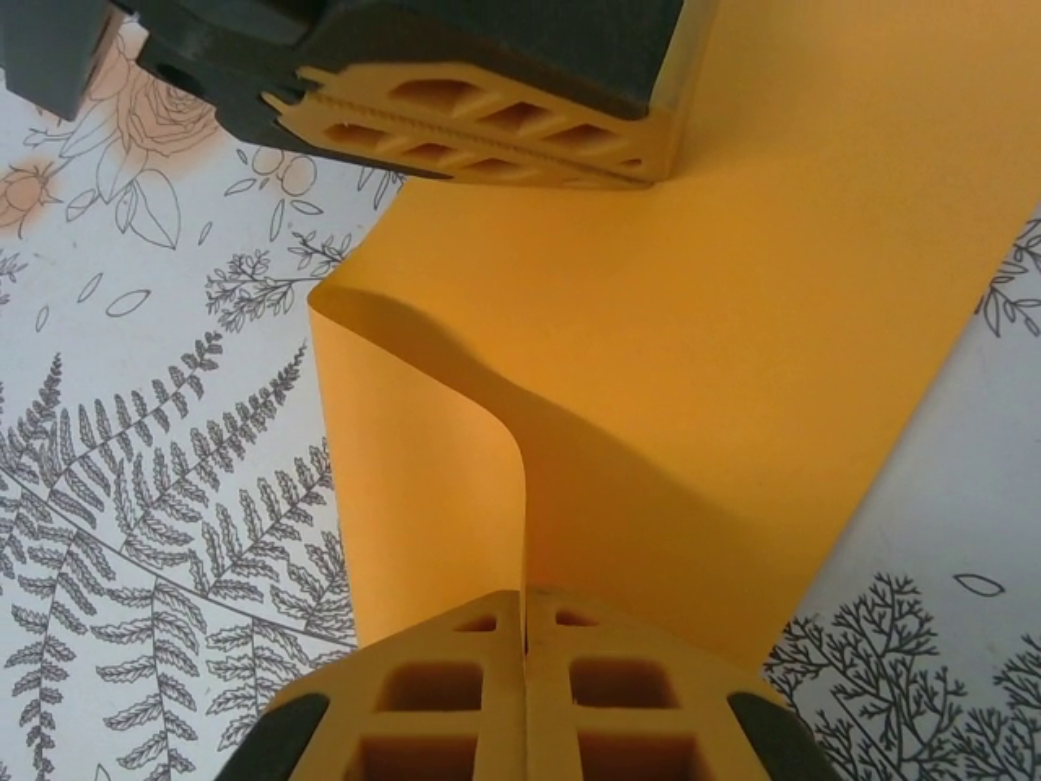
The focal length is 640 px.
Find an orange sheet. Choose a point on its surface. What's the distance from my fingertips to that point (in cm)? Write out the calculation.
Where the fingertips would meet: pixel (525, 623), depth ≈ 9.4 cm
Orange sheet: pixel (706, 350), depth ≈ 10.2 cm
Ahead = object depth - fingertip depth = 10.2 - 9.4 = 0.8 cm
Right of the fingertips ≈ 2.9 cm
Down from the fingertips ≈ -4.0 cm
Straight-line distance = √(ahead² + right² + down²) = √(0.8² + 2.9² + (-4.0)²) = 5.0 cm
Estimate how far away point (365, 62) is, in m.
0.062
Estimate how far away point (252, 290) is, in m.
0.136
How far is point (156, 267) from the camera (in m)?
0.146
